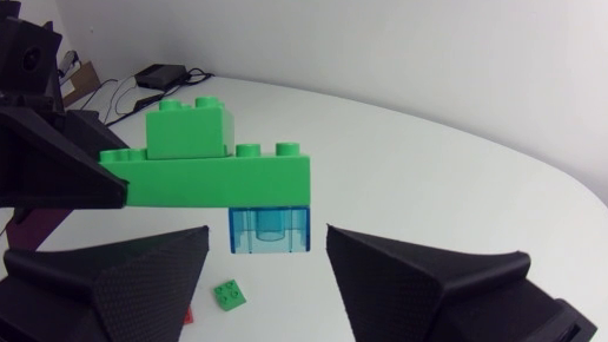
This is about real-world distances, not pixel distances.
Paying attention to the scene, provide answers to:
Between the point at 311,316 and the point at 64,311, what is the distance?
0.315 meters

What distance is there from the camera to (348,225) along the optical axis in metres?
0.397

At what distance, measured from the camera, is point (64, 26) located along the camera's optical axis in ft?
4.348

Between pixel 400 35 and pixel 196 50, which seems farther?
pixel 196 50

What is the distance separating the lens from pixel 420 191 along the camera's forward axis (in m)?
0.432

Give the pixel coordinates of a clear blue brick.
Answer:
[268,227]

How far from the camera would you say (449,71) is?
49.2 cm

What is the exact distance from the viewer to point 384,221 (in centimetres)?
39.7

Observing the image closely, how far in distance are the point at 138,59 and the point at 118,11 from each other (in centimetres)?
28.5

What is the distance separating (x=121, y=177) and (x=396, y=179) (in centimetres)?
43.8

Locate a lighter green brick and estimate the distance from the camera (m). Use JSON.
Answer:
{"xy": [189, 127], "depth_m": 0.092}

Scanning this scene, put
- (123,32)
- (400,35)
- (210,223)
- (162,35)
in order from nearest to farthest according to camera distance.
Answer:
(210,223)
(400,35)
(162,35)
(123,32)

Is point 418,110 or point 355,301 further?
point 418,110

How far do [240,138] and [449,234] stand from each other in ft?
1.499

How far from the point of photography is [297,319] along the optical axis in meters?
0.299

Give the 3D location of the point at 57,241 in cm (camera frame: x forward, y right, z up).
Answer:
(37.6, -51.8, -15.9)

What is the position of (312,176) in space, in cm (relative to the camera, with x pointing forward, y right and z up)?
(48.0, 1.6, -0.9)

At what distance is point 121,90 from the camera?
0.937 m

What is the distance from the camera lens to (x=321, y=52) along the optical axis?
0.630 meters
